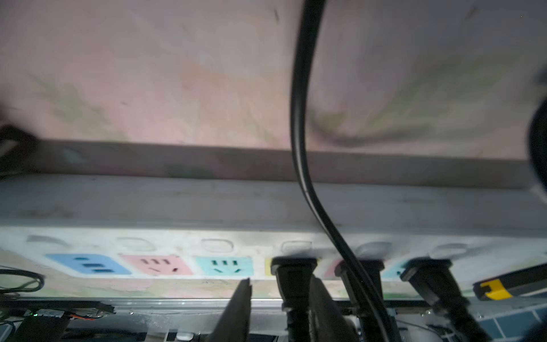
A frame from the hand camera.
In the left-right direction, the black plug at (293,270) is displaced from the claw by one centimetre to the right.
